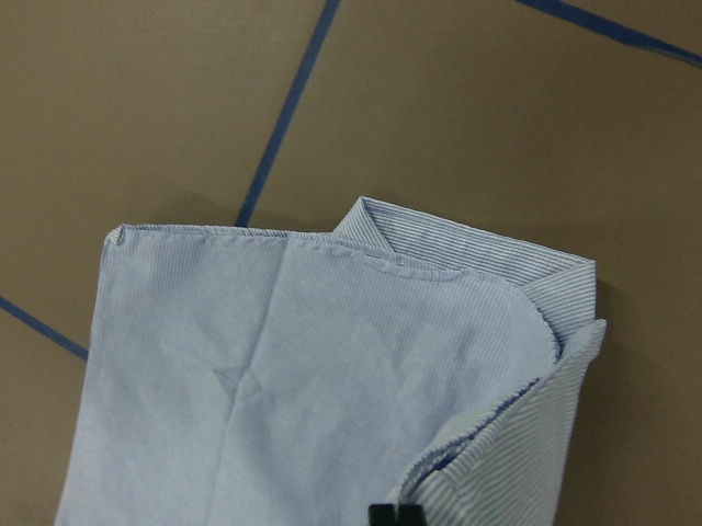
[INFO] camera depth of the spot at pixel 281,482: 34.6 centimetres
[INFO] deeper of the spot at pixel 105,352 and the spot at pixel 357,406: the spot at pixel 105,352
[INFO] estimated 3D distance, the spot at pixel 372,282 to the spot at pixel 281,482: 15.4 centimetres
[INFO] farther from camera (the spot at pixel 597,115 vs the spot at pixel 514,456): the spot at pixel 597,115
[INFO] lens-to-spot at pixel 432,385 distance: 30.6 centimetres
